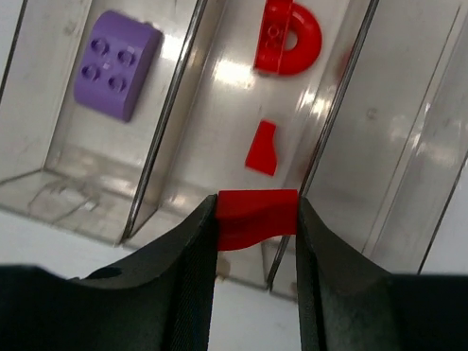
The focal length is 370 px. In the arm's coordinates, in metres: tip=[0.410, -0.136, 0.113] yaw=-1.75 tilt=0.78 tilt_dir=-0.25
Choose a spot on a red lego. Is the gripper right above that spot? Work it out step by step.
Red lego: pixel (257, 217)
Where the gripper would land: (258, 203)
Error right in the image ≈ -0.001 m
Error up in the image ≈ -0.002 m
Image right, in the arm's axes = (cos(yaw), sin(yaw)) = (cos(-1.75), sin(-1.75)) = (-0.178, -0.984)
Image up, in the arm's axes = (-sin(yaw), cos(yaw)) = (0.984, -0.178)
Move = error right · image right + error up · image up = -0.001 · (-0.178, -0.984) + (-0.002) · (0.984, -0.178) = (-0.002, 0.001) m
Target = tip + move = (0.410, -0.136) + (-0.002, 0.001) = (0.408, -0.135) m
Distance to move = √((-0.002)² + 0.001²) = 0.002 m
Lined up (within 0.02 m)? 0.002 < 0.02, so yes
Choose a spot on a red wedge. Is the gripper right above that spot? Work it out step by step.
Red wedge: pixel (263, 148)
Where the gripper would land: (258, 203)
Error right in the image ≈ 0.004 m
Error up in the image ≈ 0.016 m
Image right, in the arm's axes = (cos(yaw), sin(yaw)) = (cos(-1.75), sin(-1.75)) = (-0.178, -0.984)
Image up, in the arm's axes = (-sin(yaw), cos(yaw)) = (0.984, -0.178)
Move = error right · image right + error up · image up = 0.004 · (-0.178, -0.984) + 0.016 · (0.984, -0.178) = (0.015, -0.007) m
Target = tip + move = (0.410, -0.136) + (0.015, -0.007) = (0.425, -0.143) m
Distance to move = √(0.015² + (-0.007)²) = 0.017 m
Lined up (within 0.02 m)? 0.017 < 0.02, so yes
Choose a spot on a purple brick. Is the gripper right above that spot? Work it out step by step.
Purple brick: pixel (116, 62)
Where the gripper would land: (258, 203)
Error right in the image ≈ -0.081 m
Error up in the image ≈ 0.066 m
Image right, in the arm's axes = (cos(yaw), sin(yaw)) = (cos(-1.75), sin(-1.75)) = (-0.178, -0.984)
Image up, in the arm's axes = (-sin(yaw), cos(yaw)) = (0.984, -0.178)
Move = error right · image right + error up · image up = -0.081 · (-0.178, -0.984) + 0.066 · (0.984, -0.178) = (0.079, 0.068) m
Target = tip + move = (0.410, -0.136) + (0.079, 0.068) = (0.489, -0.068) m
Distance to move = √(0.079² + 0.068²) = 0.104 m
Lined up (within 0.02 m)? 0.104 ≥ 0.02, so no
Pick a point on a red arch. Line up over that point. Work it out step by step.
Red arch: pixel (288, 33)
Where the gripper would land: (258, 203)
Error right in the image ≈ 0.020 m
Error up in the image ≈ 0.088 m
Image right, in the arm's axes = (cos(yaw), sin(yaw)) = (cos(-1.75), sin(-1.75)) = (-0.178, -0.984)
Image up, in the arm's axes = (-sin(yaw), cos(yaw)) = (0.984, -0.178)
Move = error right · image right + error up · image up = 0.020 · (-0.178, -0.984) + 0.088 · (0.984, -0.178) = (0.083, -0.035) m
Target = tip + move = (0.410, -0.136) + (0.083, -0.035) = (0.493, -0.171) m
Distance to move = √(0.083² + (-0.035)²) = 0.090 m
Lined up before the move (within 0.02 m)? 0.090 ≥ 0.02, so no
